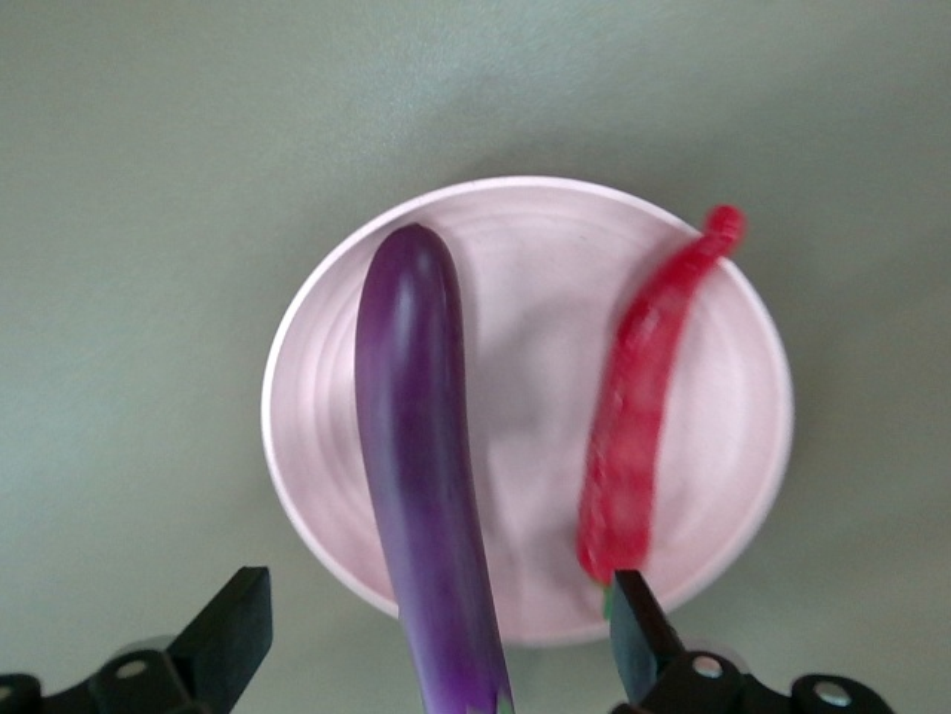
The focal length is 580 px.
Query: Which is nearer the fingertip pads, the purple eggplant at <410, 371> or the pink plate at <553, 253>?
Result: The purple eggplant is nearer.
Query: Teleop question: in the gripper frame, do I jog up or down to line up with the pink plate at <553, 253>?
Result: The gripper should go up.
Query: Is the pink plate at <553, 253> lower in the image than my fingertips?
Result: No.
